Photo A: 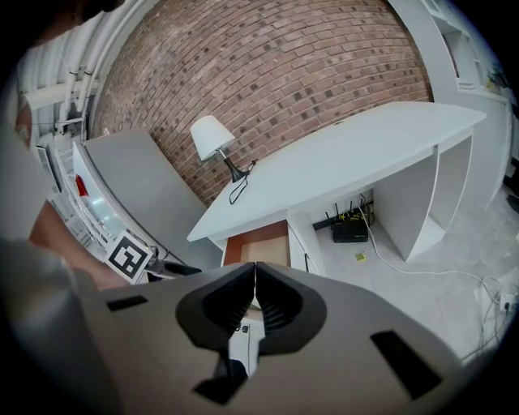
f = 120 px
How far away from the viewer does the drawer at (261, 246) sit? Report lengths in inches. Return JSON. {"value_in": 20.4}
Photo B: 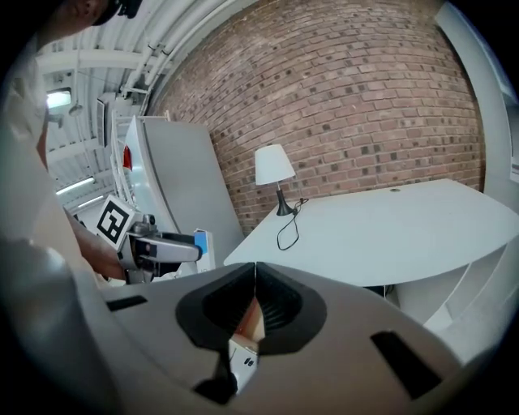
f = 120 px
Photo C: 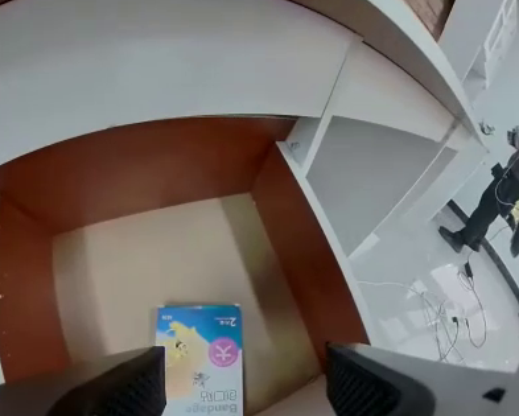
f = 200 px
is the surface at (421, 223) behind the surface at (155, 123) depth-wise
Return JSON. {"value": true}
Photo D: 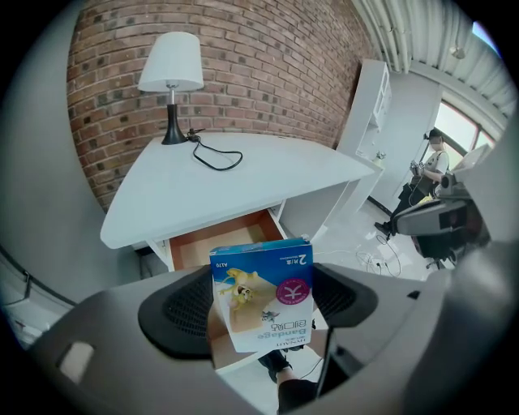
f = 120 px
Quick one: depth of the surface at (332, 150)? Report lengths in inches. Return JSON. {"value_in": 34.0}
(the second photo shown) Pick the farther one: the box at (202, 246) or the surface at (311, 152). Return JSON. {"value": "surface at (311, 152)"}
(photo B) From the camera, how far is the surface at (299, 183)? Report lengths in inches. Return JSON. {"value_in": 30.8}
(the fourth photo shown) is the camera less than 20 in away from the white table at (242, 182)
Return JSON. {"value": true}
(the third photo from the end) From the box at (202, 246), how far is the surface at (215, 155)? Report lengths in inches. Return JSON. {"value_in": 39.8}
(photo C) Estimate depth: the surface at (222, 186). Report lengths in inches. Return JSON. {"value_in": 10.4}
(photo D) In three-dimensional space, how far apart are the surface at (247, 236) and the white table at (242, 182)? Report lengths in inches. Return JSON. {"value_in": 9.6}
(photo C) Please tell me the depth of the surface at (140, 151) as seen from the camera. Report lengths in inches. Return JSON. {"value_in": 6.4}
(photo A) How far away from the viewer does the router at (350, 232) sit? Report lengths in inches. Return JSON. {"value_in": 30.2}
